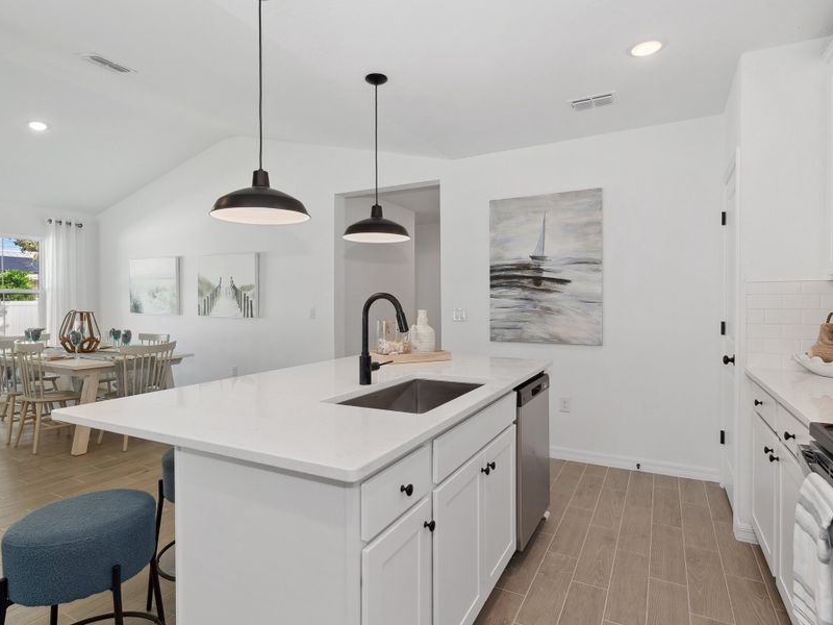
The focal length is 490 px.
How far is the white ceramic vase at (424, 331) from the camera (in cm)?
298.4
